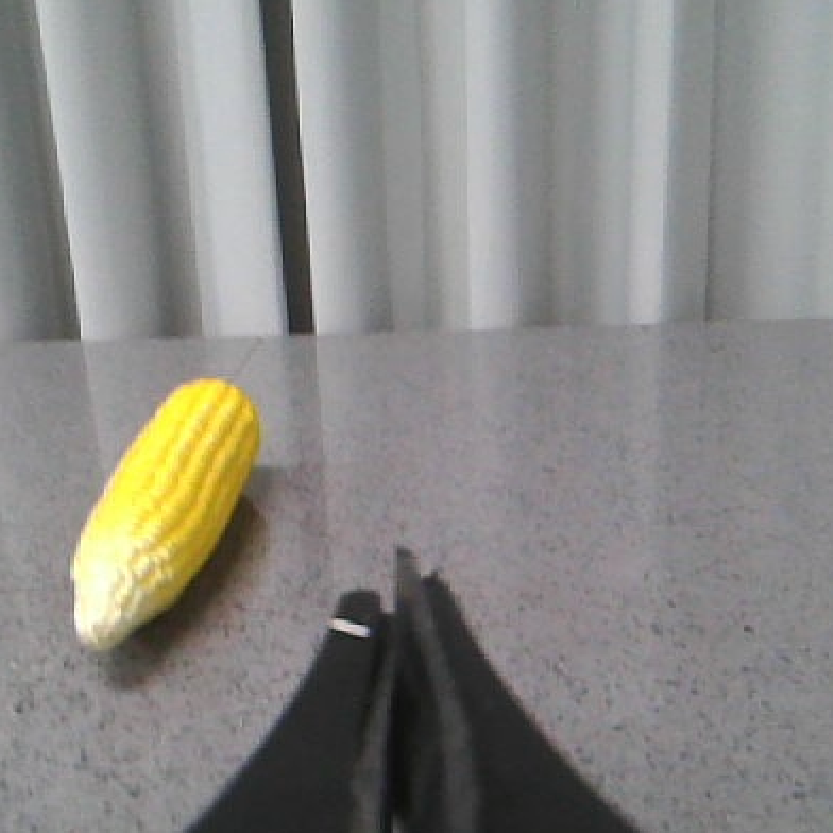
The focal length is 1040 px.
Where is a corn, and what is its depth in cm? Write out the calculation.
Pixel: (158, 521)
Endpoints: (106, 485), (213, 545)
Size in the image = √((213 − 106)² + (545 − 485)²) = 123 px
Actual size ≈ 4.5 cm
Depth = focal length × actual size ÷ size in the image = 1040 × 4.5 ÷ 123 = 38.0 cm
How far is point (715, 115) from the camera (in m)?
0.705
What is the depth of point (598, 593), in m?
0.372
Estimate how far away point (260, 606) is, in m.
0.376
